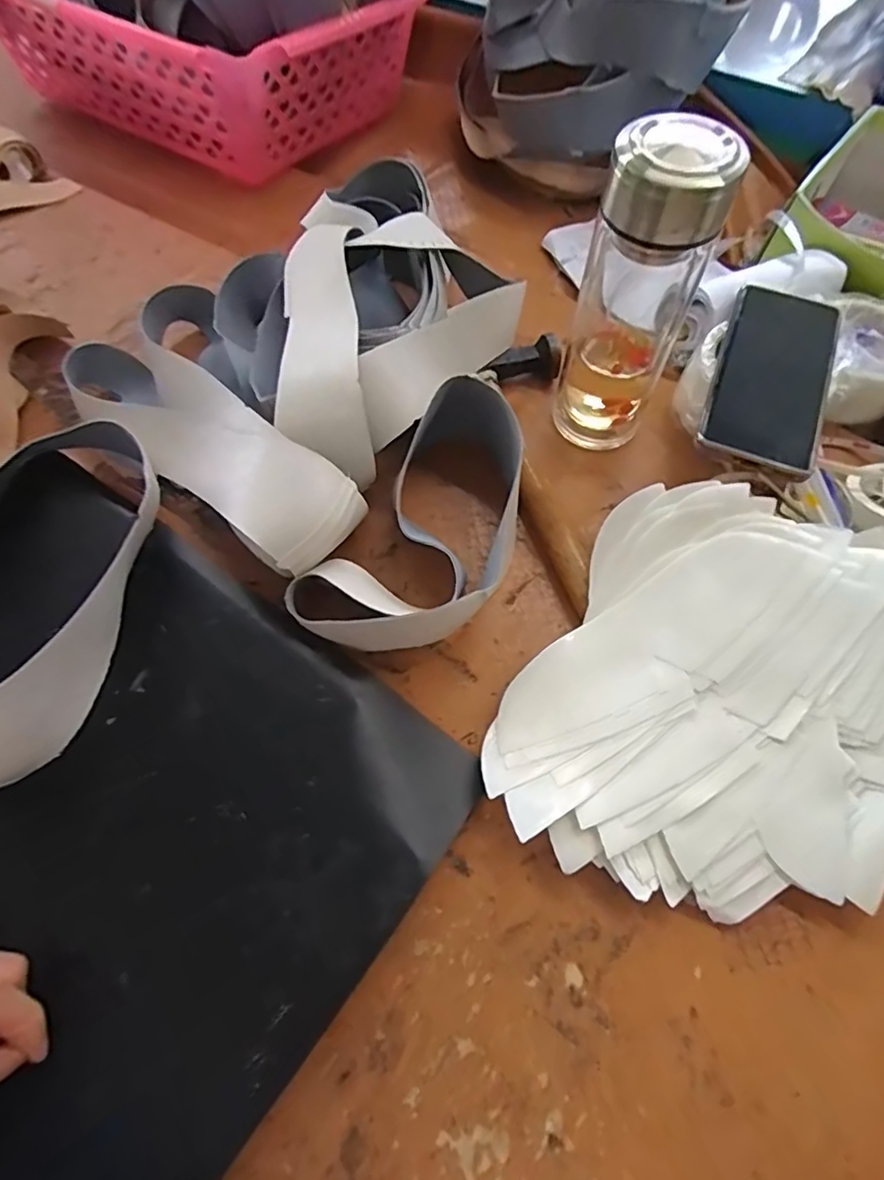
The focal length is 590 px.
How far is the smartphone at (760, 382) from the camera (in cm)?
41.4
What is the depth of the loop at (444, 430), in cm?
40.2
